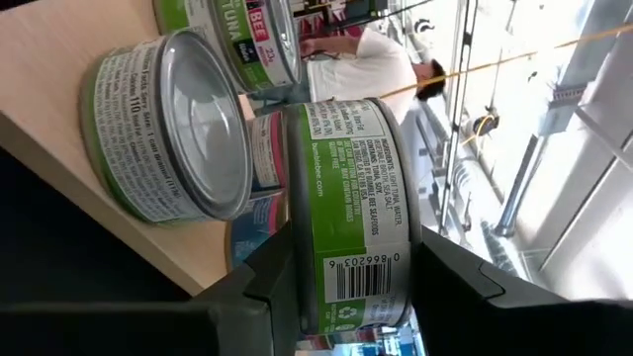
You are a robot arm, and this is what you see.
Tell me if the green-labelled tuna can would slide into a 1cm opening without touching the sides. (yes/no)
no
What's the span of the green-labelled tuna can along its longest direction?
Around 6.8cm, longest side.
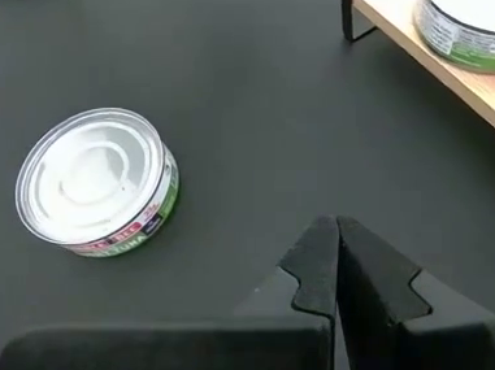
Tell me if the green-labelled can would slide into a 3cm opening without touching the sides. (yes/no)
no
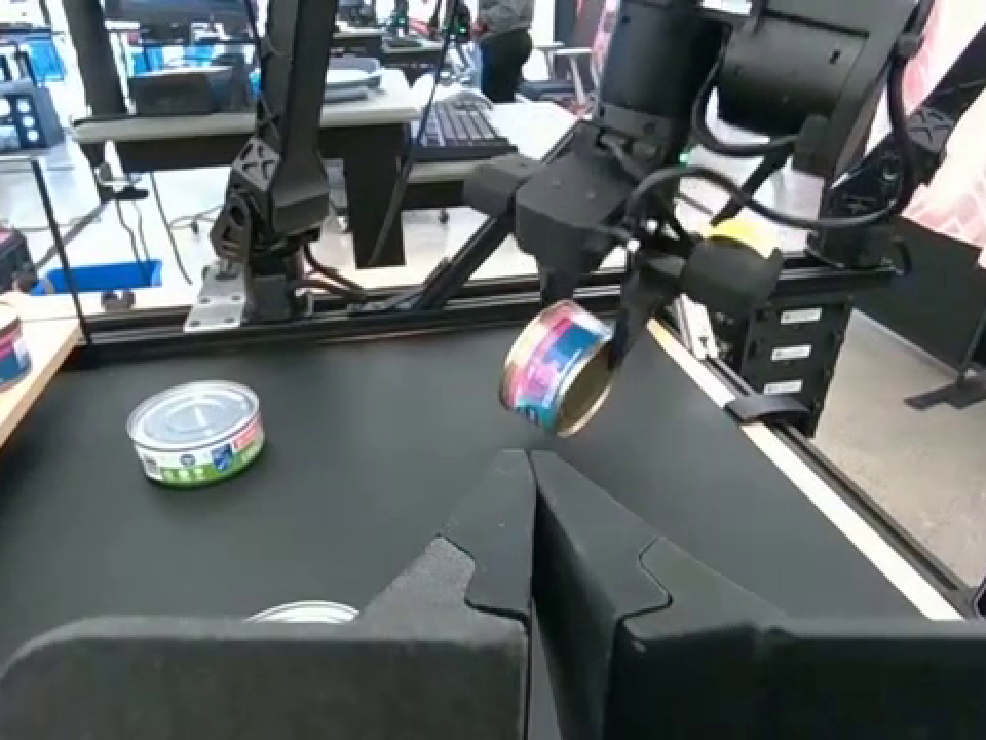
Tell me if the tin would slide into a 3cm opening without touching the sides. (yes/no)
no
